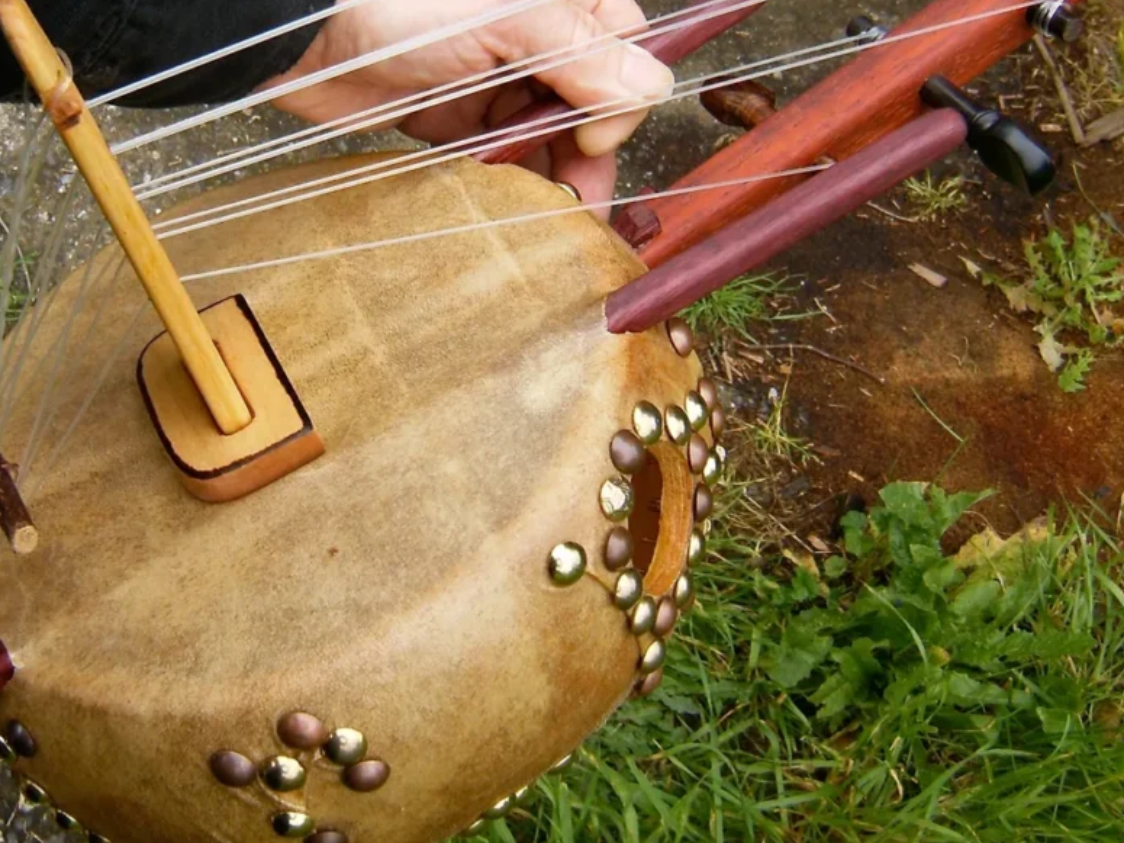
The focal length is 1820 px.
* **width of the calabash gourd body in scene:** 22.9 cm
* **farther from camera (the red wooden peg at [783, 222] vs the wooden peg at [118, 199]):** The red wooden peg
* **range to the calabash gourd body:** 52.8 cm
* **the wooden peg at [118, 199] to the red wooden peg at [783, 222] straight line:** 20.4 cm
